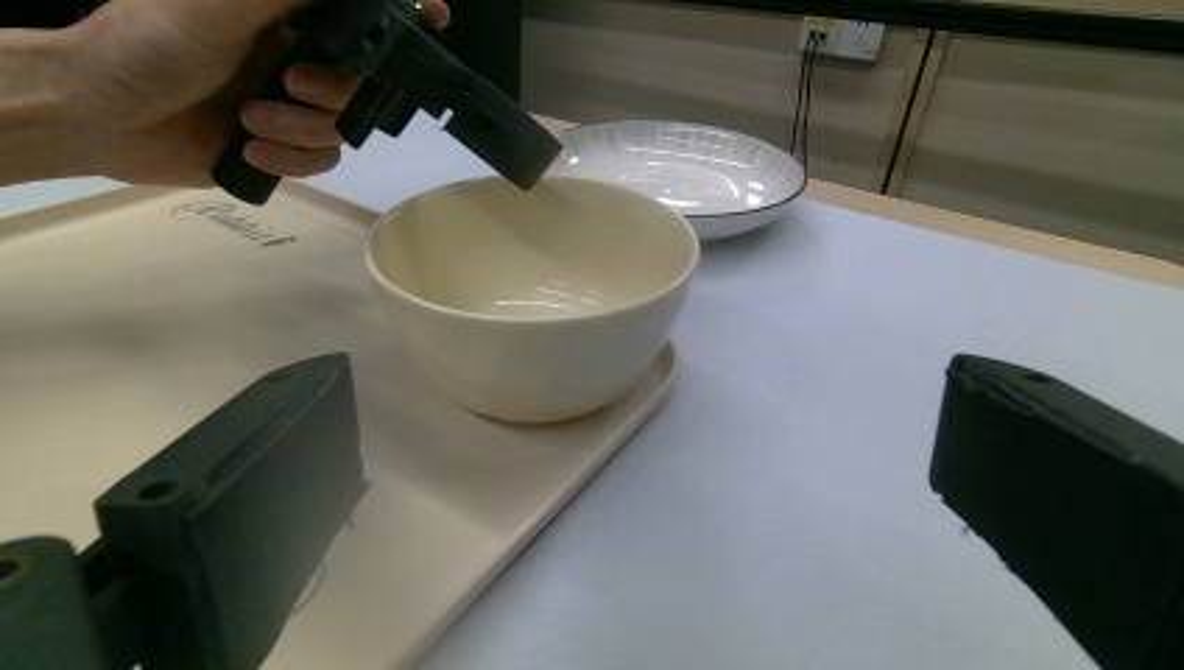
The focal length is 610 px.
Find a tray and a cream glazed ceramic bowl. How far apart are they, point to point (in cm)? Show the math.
Tray: pixel (180, 288), depth ≈ 30.9 cm
Cream glazed ceramic bowl: pixel (531, 283), depth ≈ 29.0 cm
Offset across the image ≈ 18.3 cm
Depth offset = 30.9 − 29.0 = 1.9 cm
Total distance = √(offset across the image² + depth offset²) = √(18.3² + 1.9²) = 18.4 cm
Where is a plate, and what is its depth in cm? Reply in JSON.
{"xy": [713, 171], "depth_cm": 44.4}
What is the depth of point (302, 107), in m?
0.250
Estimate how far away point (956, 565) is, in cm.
19.0
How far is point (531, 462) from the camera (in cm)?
22.0
